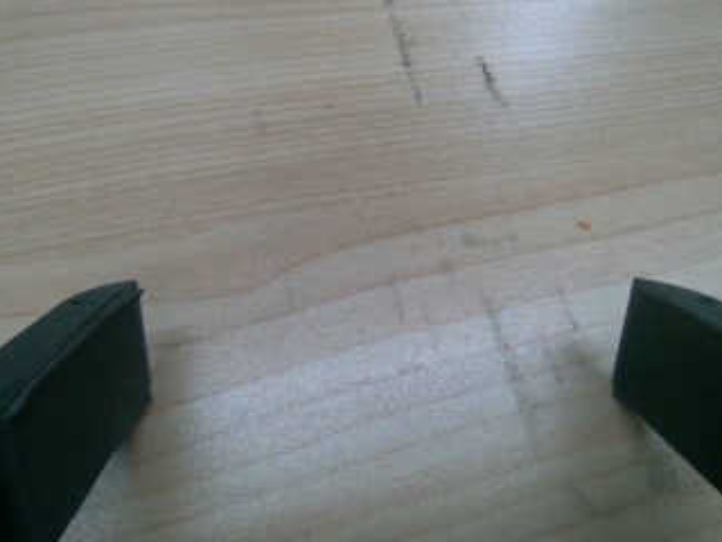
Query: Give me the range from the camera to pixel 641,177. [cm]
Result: 12.4 cm.
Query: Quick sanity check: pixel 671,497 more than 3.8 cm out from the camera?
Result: Yes.
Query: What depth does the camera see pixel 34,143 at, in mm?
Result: 121 mm.
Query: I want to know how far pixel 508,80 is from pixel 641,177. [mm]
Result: 43 mm.
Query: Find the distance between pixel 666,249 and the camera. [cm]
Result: 11.5 cm.
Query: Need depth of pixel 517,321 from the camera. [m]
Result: 0.105 m.
